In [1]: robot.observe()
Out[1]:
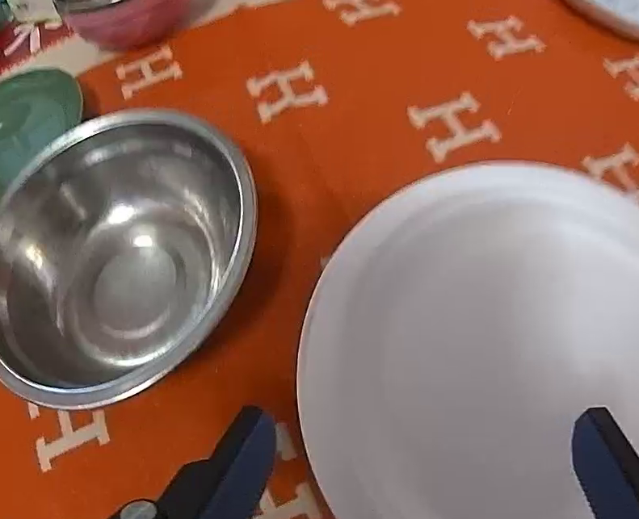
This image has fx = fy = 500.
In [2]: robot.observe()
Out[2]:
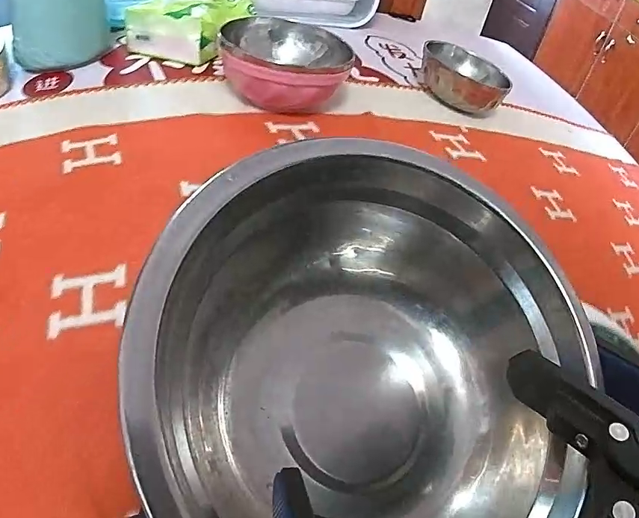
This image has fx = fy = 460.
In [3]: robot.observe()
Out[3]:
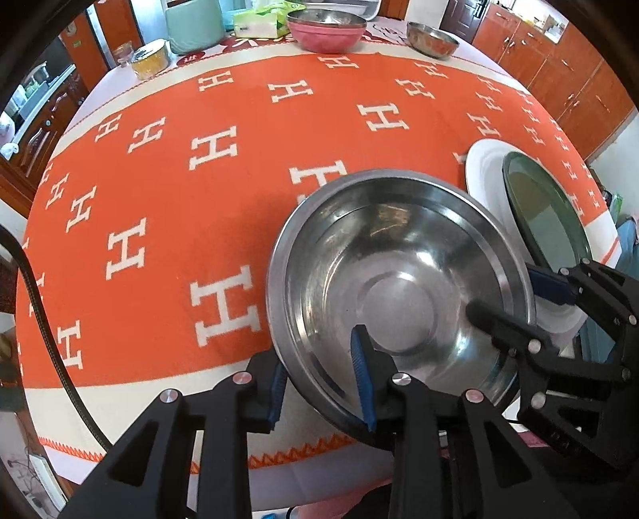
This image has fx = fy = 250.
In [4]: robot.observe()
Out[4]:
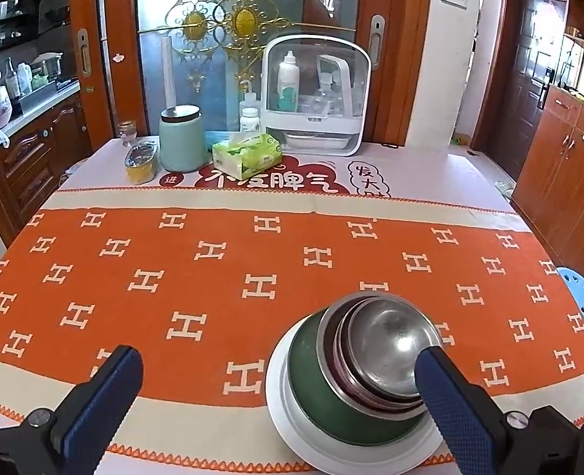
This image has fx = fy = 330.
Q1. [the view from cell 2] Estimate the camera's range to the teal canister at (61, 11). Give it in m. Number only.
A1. 0.375

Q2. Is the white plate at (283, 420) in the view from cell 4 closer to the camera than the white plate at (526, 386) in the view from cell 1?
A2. No.

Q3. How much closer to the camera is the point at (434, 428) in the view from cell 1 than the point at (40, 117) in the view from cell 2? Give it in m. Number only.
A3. 0.161

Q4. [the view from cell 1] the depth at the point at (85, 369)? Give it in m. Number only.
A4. 0.221

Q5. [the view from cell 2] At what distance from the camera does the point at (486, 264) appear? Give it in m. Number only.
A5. 0.166

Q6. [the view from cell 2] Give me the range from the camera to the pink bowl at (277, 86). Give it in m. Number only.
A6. 0.370

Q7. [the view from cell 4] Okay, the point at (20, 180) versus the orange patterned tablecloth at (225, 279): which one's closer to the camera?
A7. orange patterned tablecloth at (225, 279)

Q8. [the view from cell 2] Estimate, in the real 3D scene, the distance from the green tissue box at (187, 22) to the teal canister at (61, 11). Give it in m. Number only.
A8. 0.133

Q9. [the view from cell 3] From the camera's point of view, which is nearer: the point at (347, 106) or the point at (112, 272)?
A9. point at (112, 272)

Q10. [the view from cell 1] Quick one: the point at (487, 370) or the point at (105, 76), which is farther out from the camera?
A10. point at (105, 76)

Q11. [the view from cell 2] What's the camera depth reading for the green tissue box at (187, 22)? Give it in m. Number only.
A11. 0.424

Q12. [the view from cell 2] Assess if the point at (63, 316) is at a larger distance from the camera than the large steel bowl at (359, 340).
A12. Yes.

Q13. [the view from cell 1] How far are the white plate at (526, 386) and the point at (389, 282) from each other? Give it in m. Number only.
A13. 0.079

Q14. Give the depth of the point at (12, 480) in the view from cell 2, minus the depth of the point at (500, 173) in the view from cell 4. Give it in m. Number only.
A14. -2.588

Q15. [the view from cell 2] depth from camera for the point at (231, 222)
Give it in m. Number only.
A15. 0.128

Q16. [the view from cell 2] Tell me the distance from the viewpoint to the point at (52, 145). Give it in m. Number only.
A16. 0.329

